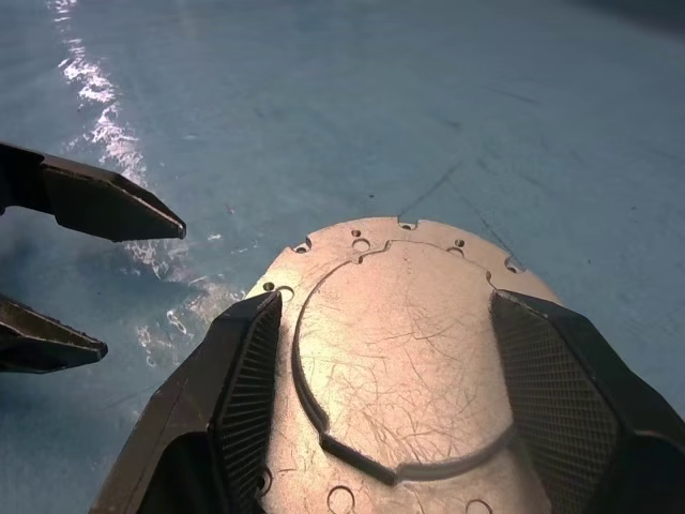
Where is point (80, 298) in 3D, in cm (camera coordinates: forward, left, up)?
(15.6, 9.6, -1.5)

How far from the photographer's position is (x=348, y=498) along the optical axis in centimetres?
8.0

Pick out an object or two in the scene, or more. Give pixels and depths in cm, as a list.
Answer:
- lid [401, 353]: 9.8 cm

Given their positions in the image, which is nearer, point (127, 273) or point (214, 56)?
point (127, 273)

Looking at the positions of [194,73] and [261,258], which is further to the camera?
[194,73]

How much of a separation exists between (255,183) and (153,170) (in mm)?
52

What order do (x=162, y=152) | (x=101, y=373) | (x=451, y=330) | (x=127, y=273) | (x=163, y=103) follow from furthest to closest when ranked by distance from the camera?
(x=163, y=103), (x=162, y=152), (x=127, y=273), (x=101, y=373), (x=451, y=330)

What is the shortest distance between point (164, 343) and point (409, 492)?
99mm

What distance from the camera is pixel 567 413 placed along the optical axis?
71 millimetres

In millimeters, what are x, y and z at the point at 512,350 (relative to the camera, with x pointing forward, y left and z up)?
(94, -39, -21)

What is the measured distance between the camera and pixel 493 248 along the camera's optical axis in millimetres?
124

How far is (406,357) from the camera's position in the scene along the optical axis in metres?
0.098

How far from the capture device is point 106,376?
0.136 m

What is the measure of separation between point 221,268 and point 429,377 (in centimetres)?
10.3

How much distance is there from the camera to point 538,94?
10.73 inches

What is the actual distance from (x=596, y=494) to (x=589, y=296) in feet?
0.374

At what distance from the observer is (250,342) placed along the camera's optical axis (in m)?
0.081

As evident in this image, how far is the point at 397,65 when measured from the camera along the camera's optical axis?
11.67 inches
